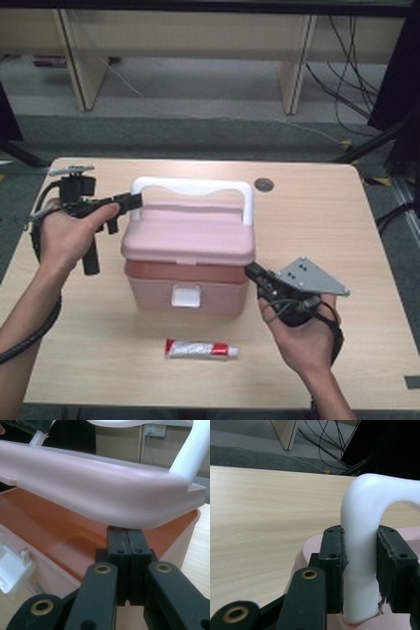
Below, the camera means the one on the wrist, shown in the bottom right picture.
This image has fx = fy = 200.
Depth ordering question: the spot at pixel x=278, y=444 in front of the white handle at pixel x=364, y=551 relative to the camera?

no

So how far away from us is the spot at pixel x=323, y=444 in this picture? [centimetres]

about 201.2 centimetres

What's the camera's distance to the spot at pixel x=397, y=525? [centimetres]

about 47.4 centimetres

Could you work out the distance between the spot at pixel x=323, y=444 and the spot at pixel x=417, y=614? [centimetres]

about 211.5 centimetres

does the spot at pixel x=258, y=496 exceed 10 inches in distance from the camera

yes

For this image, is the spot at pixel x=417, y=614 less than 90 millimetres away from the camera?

yes

